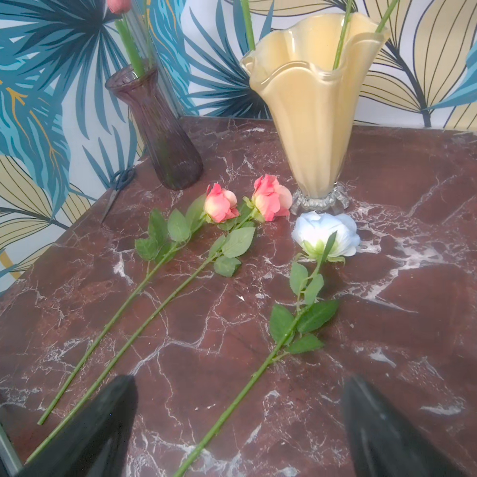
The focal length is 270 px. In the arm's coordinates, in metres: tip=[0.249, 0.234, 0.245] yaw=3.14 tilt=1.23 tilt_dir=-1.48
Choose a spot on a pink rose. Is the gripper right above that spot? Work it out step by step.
Pink rose: pixel (271, 196)
Spot straight below the gripper: (302, 463)
Offset right in the image ≈ 0.007 m, ignoring height (the point only appears left of the landing spot because of the viewpoint)
Offset up in the image ≈ 0.308 m
Image right, in the arm's axes = (cos(yaw), sin(yaw)) = (cos(3.14), sin(3.14)) = (-1.000, 0.002)
Image up, in the arm's axes = (-sin(yaw), cos(yaw)) = (-0.002, -1.000)
Move = offset right × image right + offset up × image up = 0.007 × (-1.000, 0.002) + 0.308 × (-0.002, -1.000) = (-0.008, -0.308) m
Target = tip + move = (0.249, 0.234) + (-0.008, -0.308) = (0.241, -0.074) m
Length of the move = √((-0.008)² + (-0.308)²) = 0.308 m
Lined up (within 0.02 m)? 0.308 ≥ 0.02, so no
